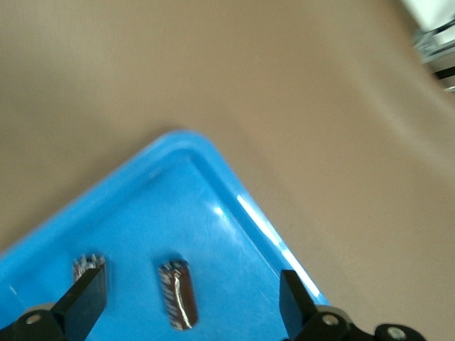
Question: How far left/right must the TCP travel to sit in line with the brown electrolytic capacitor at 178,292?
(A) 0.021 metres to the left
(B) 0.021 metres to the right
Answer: (A)

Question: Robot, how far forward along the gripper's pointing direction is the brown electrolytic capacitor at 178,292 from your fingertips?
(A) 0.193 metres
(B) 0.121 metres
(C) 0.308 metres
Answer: (B)

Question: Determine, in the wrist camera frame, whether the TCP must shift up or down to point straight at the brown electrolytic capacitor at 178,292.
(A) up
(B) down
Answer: (B)

